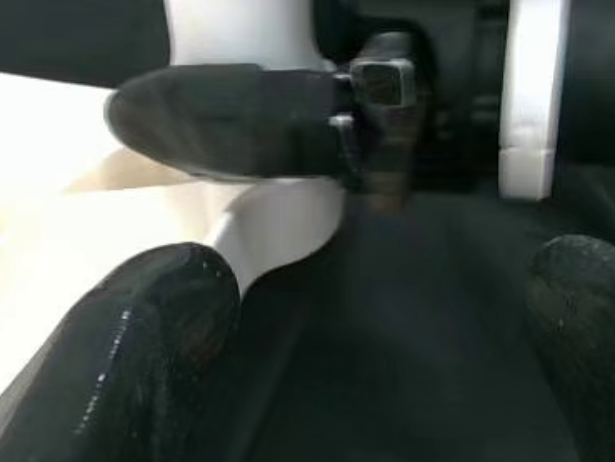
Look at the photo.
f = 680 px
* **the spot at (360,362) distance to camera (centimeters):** 23.1
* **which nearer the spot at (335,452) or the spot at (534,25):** spot at (534,25)
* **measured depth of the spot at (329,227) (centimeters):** 21.0
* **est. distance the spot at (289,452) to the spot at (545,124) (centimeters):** 13.1
